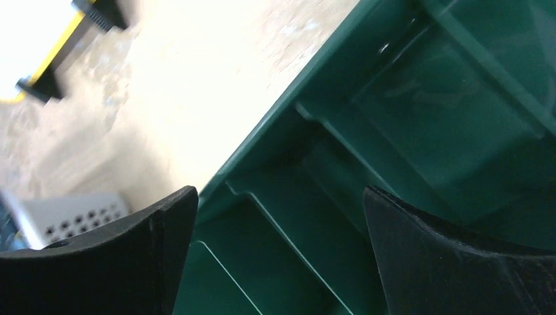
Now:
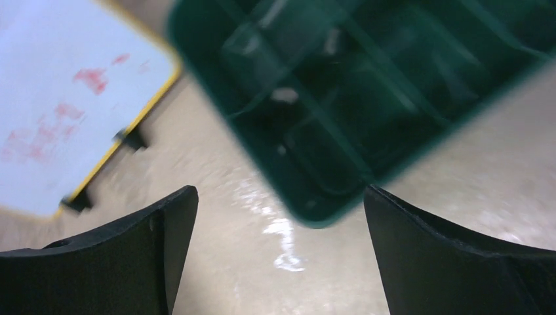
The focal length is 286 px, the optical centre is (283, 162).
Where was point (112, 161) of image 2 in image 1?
[81, 36]
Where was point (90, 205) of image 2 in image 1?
[59, 95]
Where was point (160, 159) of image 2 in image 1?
[144, 41]
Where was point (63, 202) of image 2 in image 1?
[21, 85]
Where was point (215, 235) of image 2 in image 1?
[214, 158]
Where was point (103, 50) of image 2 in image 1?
out of view
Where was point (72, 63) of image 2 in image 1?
out of view
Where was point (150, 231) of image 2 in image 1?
on the gripper
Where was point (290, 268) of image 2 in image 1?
hidden
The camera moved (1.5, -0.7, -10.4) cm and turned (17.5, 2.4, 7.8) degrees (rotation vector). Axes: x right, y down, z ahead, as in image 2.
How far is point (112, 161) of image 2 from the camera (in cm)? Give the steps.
Match in image 1: (81, 36)
Lens distortion: small
Corrected for the turn = (81, 36) rotated by (-17.5, -2.4, -7.8) degrees = (68, 155)
Disparity in x = 68 - 112 = -44 px
Pixels from centre = 68 - 283 = -215 px
Depth = (focal length × move right - pixels from centre × move ahead) / disparity = (286 × 1.5 - (-215) × (-10.4)) / (-44) = (429 - 2236) / (-44) = -1807 / (-44) = 41.1 cm
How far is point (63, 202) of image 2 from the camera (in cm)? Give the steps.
Match in image 1: (21, 85)
Lens distortion: small
Corrected for the turn = (21, 85) rotated by (-17.5, -2.4, -7.8) degrees = (0, 210)
Disparity in x = 0 - 63 = -63 px
Pixels from centre = 0 - 283 = -283 px
Depth = (focal length × move right - pixels from centre × move ahead) / disparity = (286 × 1.5 - (-283) × (-10.4)) / (-63) = (429 - 2943.2) / (-63) = -2514.2 / (-63) = 39.9 cm
